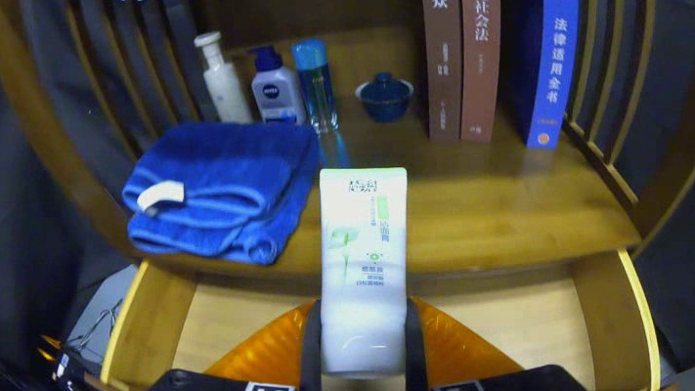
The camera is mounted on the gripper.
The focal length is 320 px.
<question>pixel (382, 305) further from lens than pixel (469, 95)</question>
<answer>No.</answer>
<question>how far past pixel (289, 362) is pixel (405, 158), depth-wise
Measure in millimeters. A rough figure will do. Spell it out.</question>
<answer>Two hundred sixty-three millimetres.</answer>
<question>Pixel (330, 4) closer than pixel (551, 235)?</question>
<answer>No.</answer>
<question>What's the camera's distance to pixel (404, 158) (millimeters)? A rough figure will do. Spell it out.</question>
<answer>Three hundred fifty-three millimetres.</answer>
